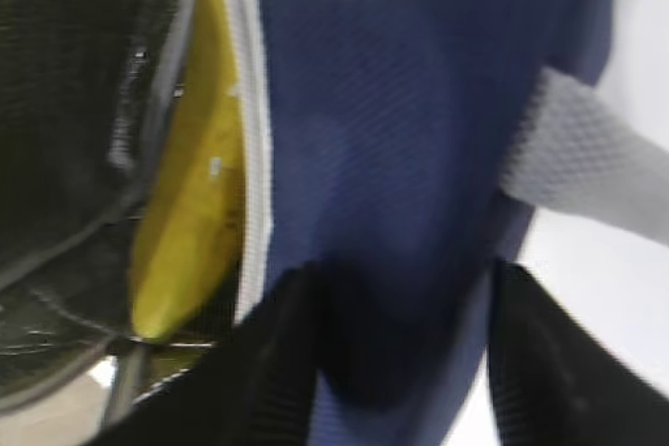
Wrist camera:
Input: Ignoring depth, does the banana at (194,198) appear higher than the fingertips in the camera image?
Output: yes
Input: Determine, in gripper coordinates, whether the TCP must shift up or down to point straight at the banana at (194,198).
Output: down
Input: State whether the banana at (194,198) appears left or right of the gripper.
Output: left
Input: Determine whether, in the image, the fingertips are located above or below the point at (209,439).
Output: above
